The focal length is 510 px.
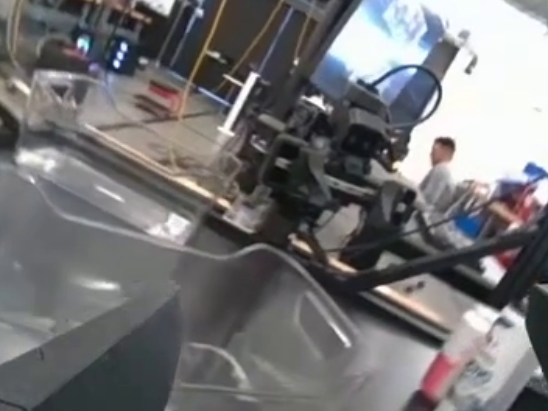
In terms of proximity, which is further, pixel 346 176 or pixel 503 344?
pixel 346 176

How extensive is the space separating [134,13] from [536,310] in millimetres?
4719

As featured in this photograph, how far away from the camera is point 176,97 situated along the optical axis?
4.466 meters

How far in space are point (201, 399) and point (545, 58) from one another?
13.273 ft

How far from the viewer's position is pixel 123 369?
83 mm

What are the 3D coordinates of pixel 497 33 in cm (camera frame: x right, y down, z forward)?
(164.2, -126.2, 362.2)

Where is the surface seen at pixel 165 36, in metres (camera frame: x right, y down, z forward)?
(-0.905, -1.425, 4.382)

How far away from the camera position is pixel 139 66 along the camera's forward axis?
445.3cm

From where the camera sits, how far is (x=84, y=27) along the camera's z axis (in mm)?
4418

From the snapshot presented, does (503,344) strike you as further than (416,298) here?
No

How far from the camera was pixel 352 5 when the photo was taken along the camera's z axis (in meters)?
1.134

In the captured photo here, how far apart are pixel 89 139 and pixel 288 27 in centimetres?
375.9

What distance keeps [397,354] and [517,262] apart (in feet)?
0.895

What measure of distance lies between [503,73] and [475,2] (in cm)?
55.7

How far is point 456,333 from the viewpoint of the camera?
0.563 m

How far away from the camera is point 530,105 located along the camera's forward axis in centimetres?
369.1

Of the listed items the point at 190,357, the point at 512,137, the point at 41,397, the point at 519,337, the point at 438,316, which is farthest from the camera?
the point at 512,137

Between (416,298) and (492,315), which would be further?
(416,298)

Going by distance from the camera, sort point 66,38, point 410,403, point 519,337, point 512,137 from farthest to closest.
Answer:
point 66,38 > point 512,137 > point 410,403 > point 519,337

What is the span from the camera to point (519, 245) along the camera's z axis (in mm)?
773

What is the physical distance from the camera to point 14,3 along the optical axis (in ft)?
14.455

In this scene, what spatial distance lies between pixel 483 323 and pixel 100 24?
4529mm

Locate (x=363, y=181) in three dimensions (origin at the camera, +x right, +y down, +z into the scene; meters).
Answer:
(0.106, -0.028, 0.587)
